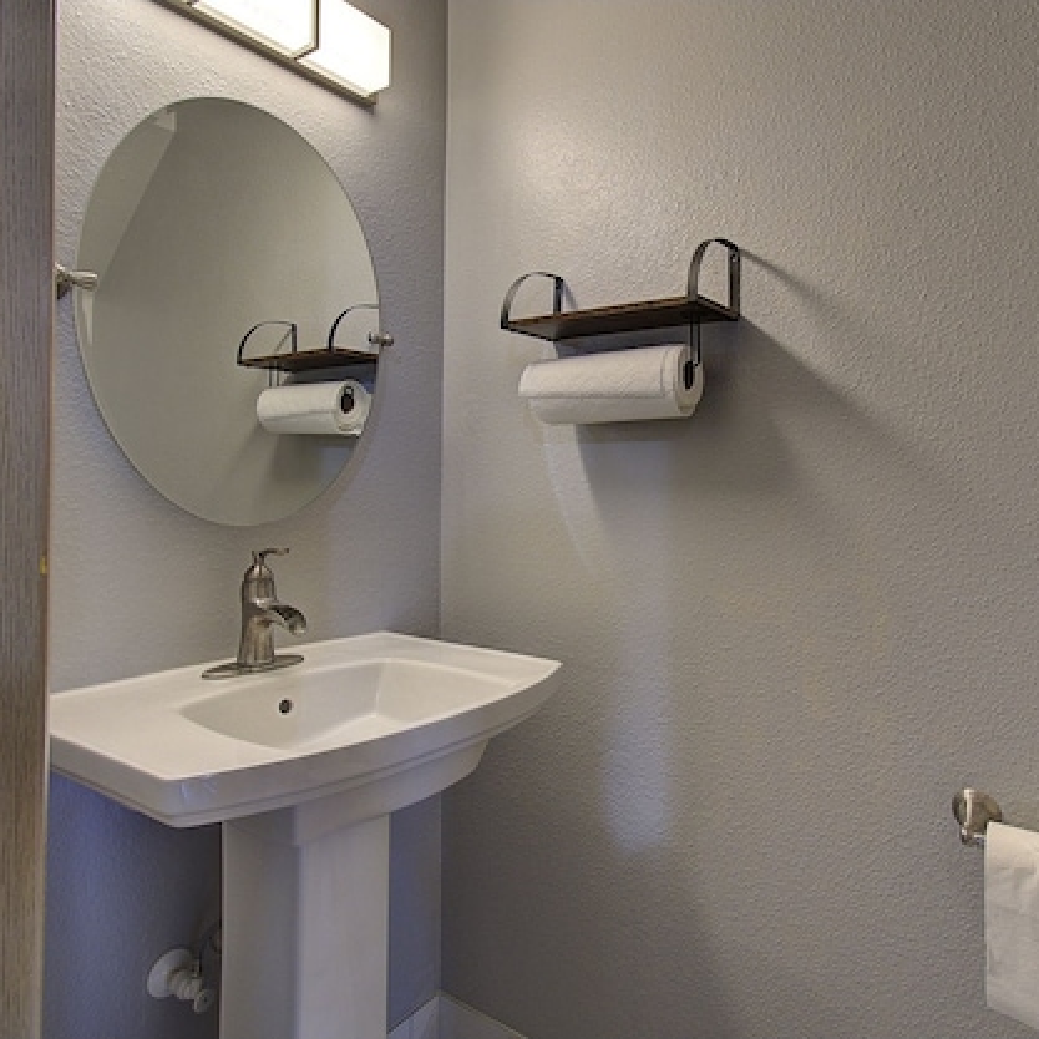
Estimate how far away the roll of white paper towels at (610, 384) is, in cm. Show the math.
Endpoints: (518, 391), (703, 378)
Actual size ~ 30.4 cm
Size in the image = sqrt((703 - 518)**2 + (391 - 378)**2) = 185 px
Focal length ~ 710 px
Depth = focal length * actual size / size in the image = 710 * 30.4 / 185 = 116.7 cm
